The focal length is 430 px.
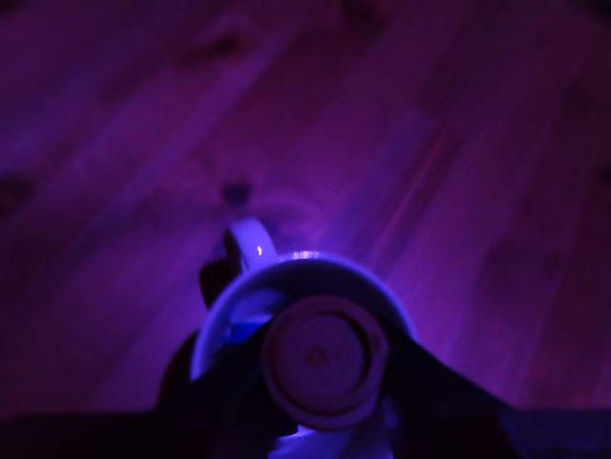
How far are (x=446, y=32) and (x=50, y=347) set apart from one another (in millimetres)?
336

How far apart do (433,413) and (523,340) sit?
21.6cm

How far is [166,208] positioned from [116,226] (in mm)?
27

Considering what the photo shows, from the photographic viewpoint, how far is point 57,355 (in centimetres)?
20.6

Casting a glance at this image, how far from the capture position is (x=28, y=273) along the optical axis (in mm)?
215

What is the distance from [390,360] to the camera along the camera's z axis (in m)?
0.098

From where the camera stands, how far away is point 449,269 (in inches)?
10.46

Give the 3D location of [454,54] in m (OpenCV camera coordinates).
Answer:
(0.111, -0.136, 0.328)

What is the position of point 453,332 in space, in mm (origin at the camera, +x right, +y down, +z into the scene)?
(85, 58, 252)

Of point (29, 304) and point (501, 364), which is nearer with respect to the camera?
point (29, 304)

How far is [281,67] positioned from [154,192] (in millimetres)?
121

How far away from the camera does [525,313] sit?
0.875ft

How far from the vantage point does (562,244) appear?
0.289 m

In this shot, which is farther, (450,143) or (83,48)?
(450,143)

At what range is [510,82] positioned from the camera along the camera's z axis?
330mm

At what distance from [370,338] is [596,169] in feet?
0.988

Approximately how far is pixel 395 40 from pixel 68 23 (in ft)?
0.720

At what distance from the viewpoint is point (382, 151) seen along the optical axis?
0.284m

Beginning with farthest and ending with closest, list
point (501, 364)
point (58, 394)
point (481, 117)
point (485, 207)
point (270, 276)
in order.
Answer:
1. point (481, 117)
2. point (485, 207)
3. point (501, 364)
4. point (58, 394)
5. point (270, 276)

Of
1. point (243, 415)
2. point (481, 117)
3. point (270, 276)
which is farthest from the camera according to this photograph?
point (481, 117)

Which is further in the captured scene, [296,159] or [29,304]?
[296,159]

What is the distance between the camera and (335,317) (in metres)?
0.104

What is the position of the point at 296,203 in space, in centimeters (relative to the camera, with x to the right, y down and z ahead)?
(-0.7, -1.8, 25.9)
